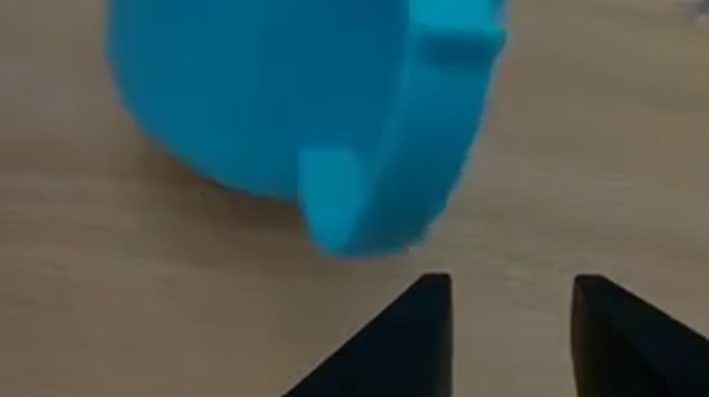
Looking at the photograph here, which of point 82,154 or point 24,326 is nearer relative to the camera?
point 24,326

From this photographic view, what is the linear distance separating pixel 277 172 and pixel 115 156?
0.062 meters

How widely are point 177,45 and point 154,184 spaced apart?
5.8 cm

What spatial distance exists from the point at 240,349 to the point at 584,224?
0.313ft

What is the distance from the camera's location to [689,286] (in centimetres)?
19.1

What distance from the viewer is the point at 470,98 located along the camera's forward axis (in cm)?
11.1

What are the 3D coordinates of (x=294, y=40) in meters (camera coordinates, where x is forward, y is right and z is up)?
(0.131, -0.010, 0.027)

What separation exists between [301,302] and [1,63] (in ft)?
0.332

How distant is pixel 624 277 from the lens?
0.191m

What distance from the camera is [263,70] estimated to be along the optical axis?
5.38 inches

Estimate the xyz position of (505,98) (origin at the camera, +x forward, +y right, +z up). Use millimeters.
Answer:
(221, 45, 30)

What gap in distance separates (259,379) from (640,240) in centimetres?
10.7

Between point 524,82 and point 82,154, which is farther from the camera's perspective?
point 524,82

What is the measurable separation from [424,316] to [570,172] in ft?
0.434

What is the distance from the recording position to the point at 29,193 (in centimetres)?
18.6

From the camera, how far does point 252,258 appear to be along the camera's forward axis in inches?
7.21

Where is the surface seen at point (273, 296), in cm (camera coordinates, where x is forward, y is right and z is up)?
(17.9, -1.8, -2.3)

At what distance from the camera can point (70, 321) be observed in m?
0.170

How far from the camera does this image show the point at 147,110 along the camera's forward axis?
15.7 centimetres

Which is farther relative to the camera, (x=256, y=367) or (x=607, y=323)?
(x=256, y=367)

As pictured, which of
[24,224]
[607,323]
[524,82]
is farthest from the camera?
[524,82]

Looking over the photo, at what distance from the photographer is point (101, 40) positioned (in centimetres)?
21.3

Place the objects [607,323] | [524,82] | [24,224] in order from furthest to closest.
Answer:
[524,82] > [24,224] > [607,323]
